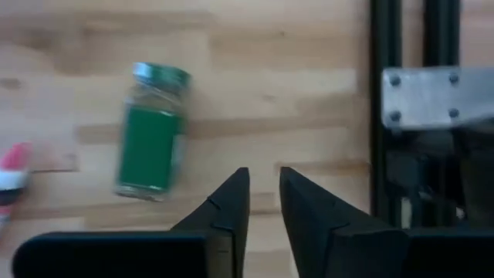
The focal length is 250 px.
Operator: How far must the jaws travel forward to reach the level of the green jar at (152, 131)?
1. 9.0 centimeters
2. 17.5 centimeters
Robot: 1
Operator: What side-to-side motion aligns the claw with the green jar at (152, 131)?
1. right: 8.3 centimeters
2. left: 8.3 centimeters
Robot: 2
